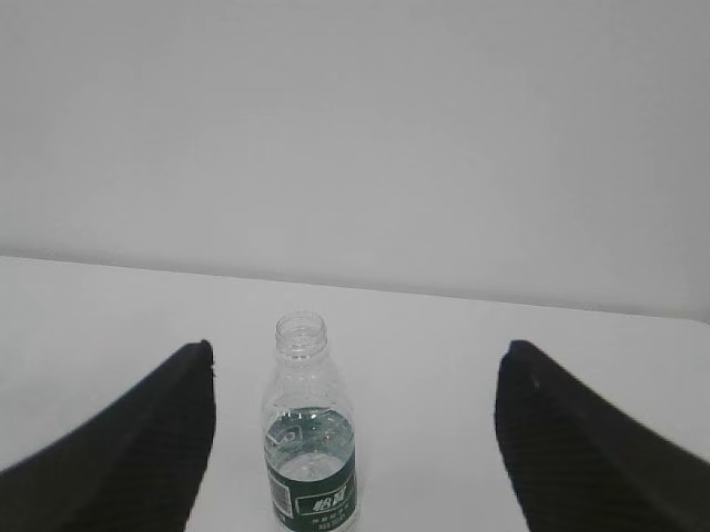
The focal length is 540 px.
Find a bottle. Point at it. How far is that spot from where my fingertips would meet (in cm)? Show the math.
Where the fingertips would meet: pixel (352, 360), depth ~ 12.1 cm
Bottle: pixel (306, 409), depth ~ 32.2 cm
Forward = object depth - fingertip depth = 32.2 - 12.1 = 20.1 cm
Right of the fingertips ~ -2.9 cm
Down from the fingertips ~ 7.1 cm
Straight-line distance = sqrt(forward**2 + right**2 + down**2) = sqrt(20.1**2 + (-2.9)**2 + 7.1**2) = 21.5 cm
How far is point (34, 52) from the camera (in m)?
0.581
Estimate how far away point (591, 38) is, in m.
0.481
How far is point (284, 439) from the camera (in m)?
0.327
